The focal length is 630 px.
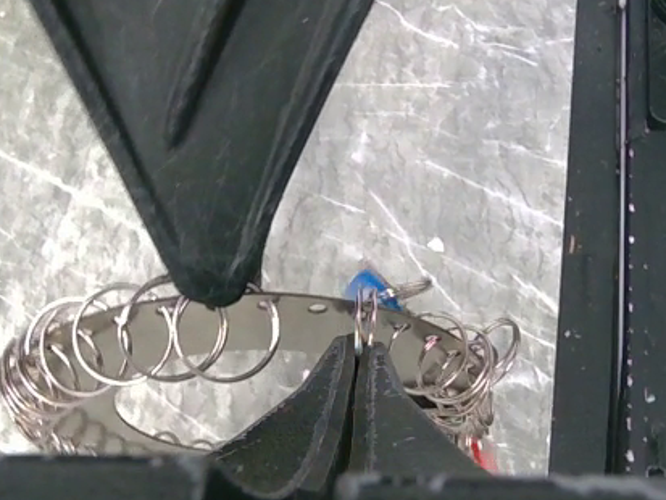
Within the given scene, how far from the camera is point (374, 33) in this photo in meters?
0.446

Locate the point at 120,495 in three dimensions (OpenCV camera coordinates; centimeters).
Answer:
(-1.1, 1.3, 3.3)

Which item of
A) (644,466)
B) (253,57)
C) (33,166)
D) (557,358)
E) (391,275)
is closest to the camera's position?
(253,57)

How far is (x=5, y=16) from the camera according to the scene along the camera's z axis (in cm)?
51.6

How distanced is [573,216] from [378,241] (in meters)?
0.117

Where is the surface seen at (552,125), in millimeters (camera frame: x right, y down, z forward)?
(138, -79, 390)

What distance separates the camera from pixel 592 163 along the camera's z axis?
0.377 metres

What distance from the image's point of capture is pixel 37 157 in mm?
451

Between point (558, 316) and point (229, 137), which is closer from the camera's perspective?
point (229, 137)

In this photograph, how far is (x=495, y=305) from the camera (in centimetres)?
34.8

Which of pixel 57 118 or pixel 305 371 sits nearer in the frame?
pixel 305 371

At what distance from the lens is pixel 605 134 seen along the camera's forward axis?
1.258 ft

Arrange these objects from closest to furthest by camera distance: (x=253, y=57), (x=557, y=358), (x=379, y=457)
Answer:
(x=379, y=457) → (x=253, y=57) → (x=557, y=358)

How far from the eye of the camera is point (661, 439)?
301 mm

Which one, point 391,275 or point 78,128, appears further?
point 78,128

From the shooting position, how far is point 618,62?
404 mm

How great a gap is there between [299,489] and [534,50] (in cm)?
41.1

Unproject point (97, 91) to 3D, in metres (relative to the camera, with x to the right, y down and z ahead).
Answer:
(-0.041, -0.028, 0.116)

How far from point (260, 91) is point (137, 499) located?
0.335 feet

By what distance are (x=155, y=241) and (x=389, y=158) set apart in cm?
28.6

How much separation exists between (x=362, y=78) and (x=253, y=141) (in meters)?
0.319

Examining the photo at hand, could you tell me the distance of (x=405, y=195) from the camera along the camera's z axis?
38.7 cm

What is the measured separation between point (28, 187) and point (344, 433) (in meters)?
0.408
